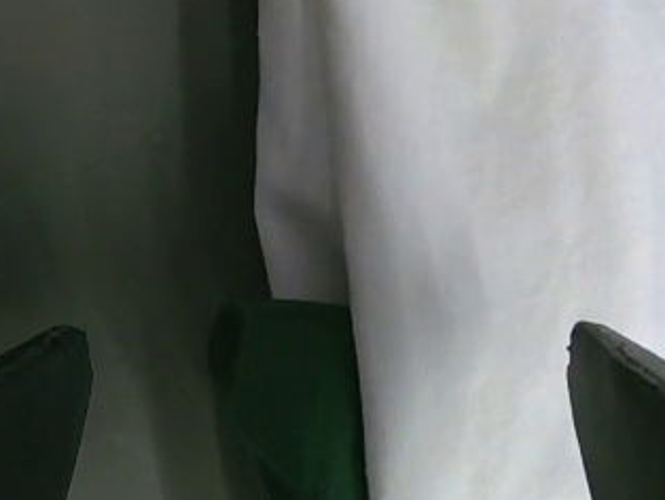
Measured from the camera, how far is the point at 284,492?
0.160m

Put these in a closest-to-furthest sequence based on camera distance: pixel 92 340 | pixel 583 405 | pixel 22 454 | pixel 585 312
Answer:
pixel 22 454 < pixel 583 405 < pixel 92 340 < pixel 585 312

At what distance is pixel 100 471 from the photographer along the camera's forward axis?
0.548 ft

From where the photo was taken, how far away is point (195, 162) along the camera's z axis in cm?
16.8

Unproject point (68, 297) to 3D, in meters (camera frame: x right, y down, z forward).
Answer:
(-0.050, 0.009, 0.157)

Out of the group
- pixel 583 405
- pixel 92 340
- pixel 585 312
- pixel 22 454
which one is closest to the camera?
pixel 22 454

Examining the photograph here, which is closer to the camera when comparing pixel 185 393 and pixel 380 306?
pixel 380 306

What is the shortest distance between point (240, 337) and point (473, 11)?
7.8cm

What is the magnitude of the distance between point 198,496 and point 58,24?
0.103 m

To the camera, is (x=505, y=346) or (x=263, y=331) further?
(x=505, y=346)

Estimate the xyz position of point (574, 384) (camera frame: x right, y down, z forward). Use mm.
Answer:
(43, 24, 147)

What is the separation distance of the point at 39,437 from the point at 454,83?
100 millimetres

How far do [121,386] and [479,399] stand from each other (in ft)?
0.240

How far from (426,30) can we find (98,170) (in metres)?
0.068

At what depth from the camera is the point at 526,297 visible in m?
0.179

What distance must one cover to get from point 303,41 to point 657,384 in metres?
0.088

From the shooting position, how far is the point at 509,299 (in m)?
0.176

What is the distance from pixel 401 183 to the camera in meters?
0.156

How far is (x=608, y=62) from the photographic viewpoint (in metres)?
0.183

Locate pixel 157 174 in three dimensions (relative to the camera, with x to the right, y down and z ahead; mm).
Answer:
(-35, -15, 163)

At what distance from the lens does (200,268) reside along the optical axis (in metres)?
0.172

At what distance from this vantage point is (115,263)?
0.161 metres

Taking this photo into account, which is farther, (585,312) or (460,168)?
(585,312)
